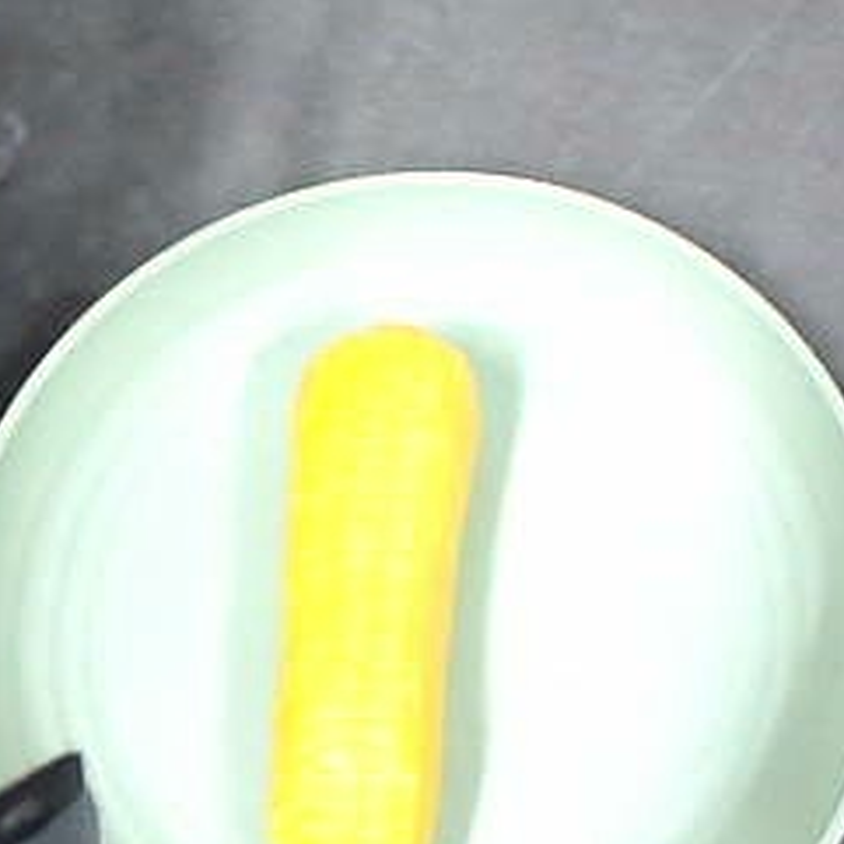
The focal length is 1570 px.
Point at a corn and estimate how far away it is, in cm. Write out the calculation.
Position in the image: (369, 635)
Edge pixels: (279, 643), (450, 654)
Apparent size = √((450 − 279)² + (654 − 643)²) = 171 px
True size ≈ 3.5 cm
Depth = focal length × true size / apparent size = 1570 × 3.5 / 171 = 32.1 cm
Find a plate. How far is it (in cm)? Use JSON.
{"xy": [789, 534], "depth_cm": 34.8}
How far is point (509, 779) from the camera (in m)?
0.338
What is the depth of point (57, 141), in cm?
40.5
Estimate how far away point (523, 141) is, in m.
0.399
